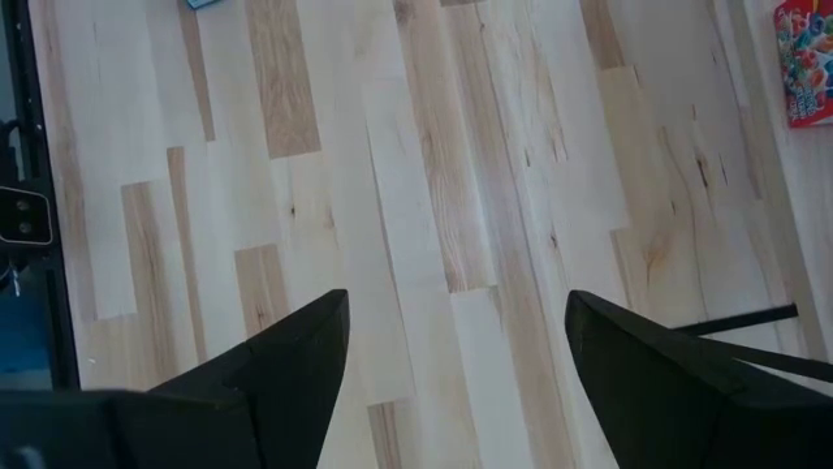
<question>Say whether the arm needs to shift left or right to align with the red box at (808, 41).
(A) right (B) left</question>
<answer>A</answer>
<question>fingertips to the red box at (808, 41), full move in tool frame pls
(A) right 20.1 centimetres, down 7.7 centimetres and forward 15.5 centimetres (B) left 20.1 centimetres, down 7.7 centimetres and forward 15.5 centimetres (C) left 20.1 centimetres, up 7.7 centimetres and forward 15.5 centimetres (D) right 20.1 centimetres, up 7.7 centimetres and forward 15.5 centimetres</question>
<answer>D</answer>
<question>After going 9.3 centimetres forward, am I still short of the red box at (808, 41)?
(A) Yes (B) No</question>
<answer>A</answer>
